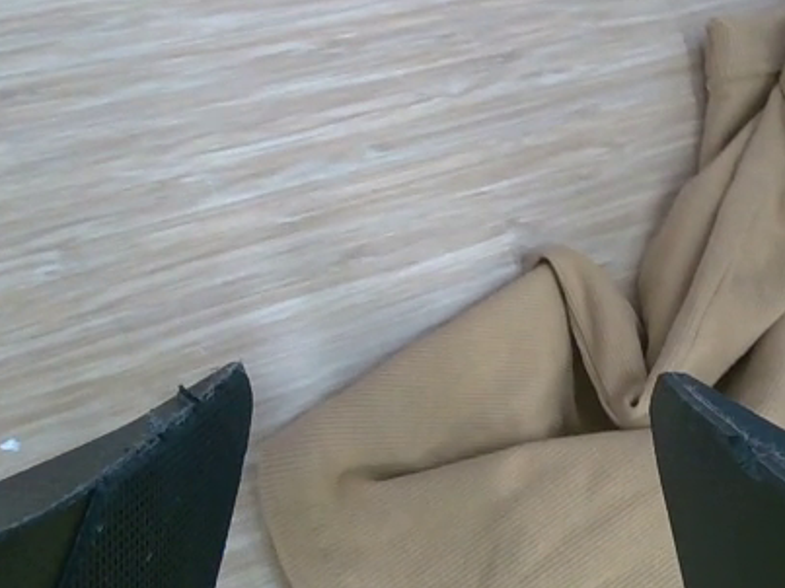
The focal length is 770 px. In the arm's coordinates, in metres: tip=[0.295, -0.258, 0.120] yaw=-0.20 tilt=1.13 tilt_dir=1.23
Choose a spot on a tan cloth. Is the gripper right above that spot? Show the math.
Tan cloth: pixel (466, 524)
Spot straight below the gripper: (371, 422)
Offset right in the image ≈ 0.029 m
Offset up in the image ≈ -0.031 m
Image right, in the arm's axes = (cos(yaw), sin(yaw)) = (cos(-0.20), sin(-0.20)) = (0.980, -0.199)
Image up, in the arm's axes = (-sin(yaw), cos(yaw)) = (0.199, 0.980)
Move = offset right × image right + offset up × image up = 0.029 × (0.980, -0.199) + (-0.031) × (0.199, 0.980) = (0.022, -0.036) m
Goal = tip + move = (0.295, -0.258) + (0.022, -0.036) = (0.317, -0.294) m
Length of the move = √(0.022² + (-0.036)²) = 0.042 m
Lined up (within 0.02 m)? 0.042 ≥ 0.02, so no
